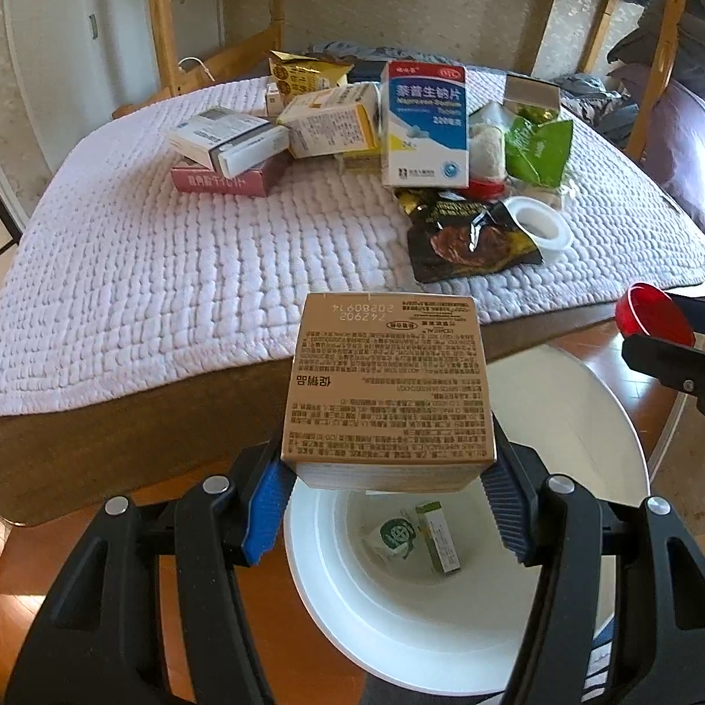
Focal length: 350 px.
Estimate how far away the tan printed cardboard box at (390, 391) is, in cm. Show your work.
Actual span: about 5.4 cm
Edges: (288, 387), (489, 396)
Apparent span = sqrt((489 - 288)^2 + (396 - 387)^2) = 201 px
Distance = focal length * actual span / apparent span = 350 * 5.4 / 201 = 9.4 cm
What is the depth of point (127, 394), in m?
0.13
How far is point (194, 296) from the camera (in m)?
0.16
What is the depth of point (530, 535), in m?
0.06
